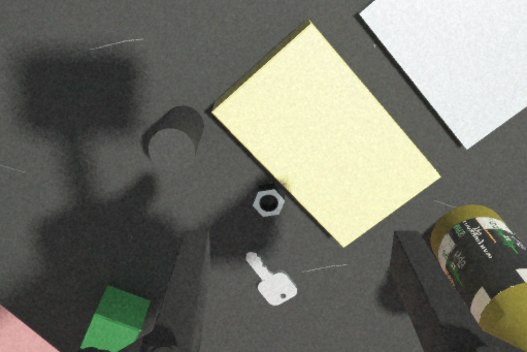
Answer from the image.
In the image from the wrist camera, what shift lines the gripper up on the cube at 116,320?
9.5 centimetres to the left, 11.5 centimetres down
How far must I translate sideways so my jaws align with the tile at 489,17?
10.1 centimetres to the right
hmm, the box at 324,135... left of my hand or right?
right
